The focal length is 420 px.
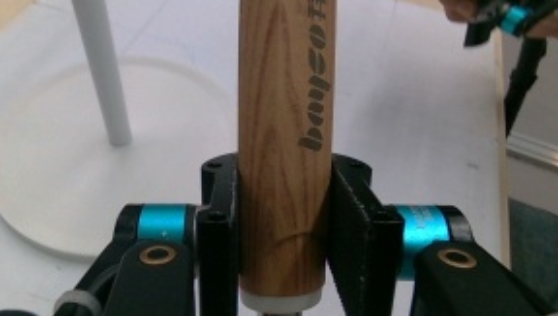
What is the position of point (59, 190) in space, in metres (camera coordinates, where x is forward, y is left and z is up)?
(0.299, 0.164, -0.024)

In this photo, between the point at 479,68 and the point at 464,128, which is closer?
the point at 464,128

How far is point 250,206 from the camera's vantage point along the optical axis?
81 millimetres

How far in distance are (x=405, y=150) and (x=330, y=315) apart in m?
0.173

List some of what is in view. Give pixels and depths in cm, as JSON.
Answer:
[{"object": "wooden handle", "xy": [283, 121], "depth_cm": 8.1}]

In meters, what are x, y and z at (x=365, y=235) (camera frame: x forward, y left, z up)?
(0.068, -0.013, -0.012)

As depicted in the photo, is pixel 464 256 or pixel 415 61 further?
pixel 415 61

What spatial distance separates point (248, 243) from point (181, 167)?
25.8 cm

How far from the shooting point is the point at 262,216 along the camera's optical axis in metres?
0.081

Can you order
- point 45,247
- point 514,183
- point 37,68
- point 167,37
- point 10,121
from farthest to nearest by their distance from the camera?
point 514,183 > point 167,37 > point 37,68 > point 10,121 > point 45,247

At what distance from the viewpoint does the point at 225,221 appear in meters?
0.067

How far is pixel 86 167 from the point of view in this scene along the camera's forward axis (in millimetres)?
315

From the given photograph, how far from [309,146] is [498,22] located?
257 mm

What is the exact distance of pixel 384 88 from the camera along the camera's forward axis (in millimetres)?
438

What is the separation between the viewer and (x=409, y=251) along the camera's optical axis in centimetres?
7.3

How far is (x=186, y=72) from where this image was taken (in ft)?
1.294

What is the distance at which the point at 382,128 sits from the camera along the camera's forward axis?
40.2 cm

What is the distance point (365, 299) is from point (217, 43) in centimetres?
40.9
